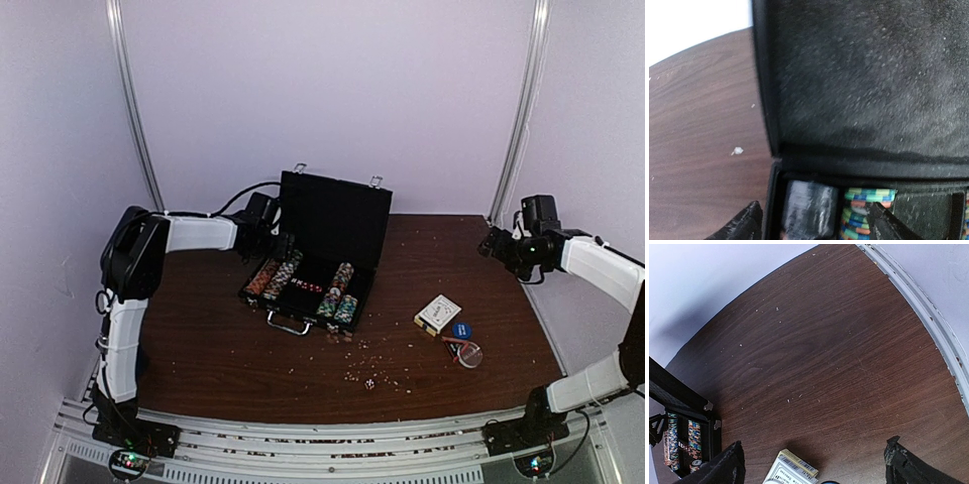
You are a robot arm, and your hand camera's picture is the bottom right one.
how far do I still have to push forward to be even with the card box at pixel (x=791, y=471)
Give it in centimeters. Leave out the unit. 6.1
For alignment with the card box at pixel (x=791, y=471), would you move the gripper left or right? left
